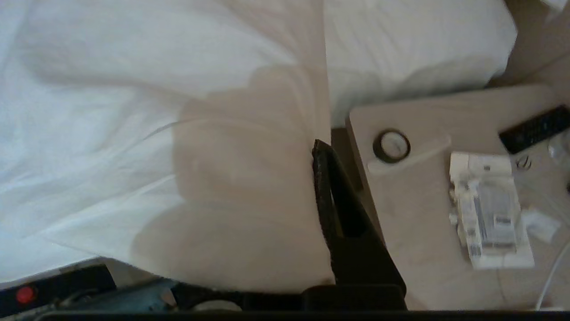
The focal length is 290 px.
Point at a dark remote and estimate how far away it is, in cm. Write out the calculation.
Position in the image: (534, 129)
Edges: (532, 117), (542, 141)
Size in pixels = sqrt((542 - 532)^2 + (141 - 117)^2) = 26 px
Real size ≈ 4.9 cm
Depth = focal length * real size / size in pixels = 290 * 4.9 / 26 = 54.7 cm
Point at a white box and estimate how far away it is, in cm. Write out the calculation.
Position in the image: (490, 209)
Edges: (473, 153), (500, 268)
Size in pixels = sqrt((500 - 473)^2 + (268 - 153)^2) = 118 px
Real size ≈ 18.7 cm
Depth = focal length * real size / size in pixels = 290 * 18.7 / 118 = 46.0 cm
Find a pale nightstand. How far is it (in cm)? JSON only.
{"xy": [423, 214], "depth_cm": 45.5}
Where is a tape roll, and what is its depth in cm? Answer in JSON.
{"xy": [391, 145], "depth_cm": 46.0}
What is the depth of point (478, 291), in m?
0.435
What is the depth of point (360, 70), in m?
0.460
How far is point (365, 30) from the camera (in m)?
0.447
